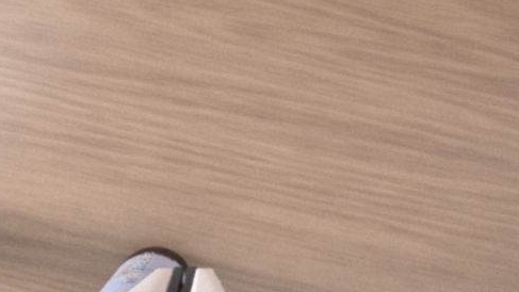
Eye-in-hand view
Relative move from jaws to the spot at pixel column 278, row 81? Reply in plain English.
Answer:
The end effector reaches the spot at pixel column 278, row 81 with its fingertips after moving 53 mm right, 64 mm up and 236 mm forward.
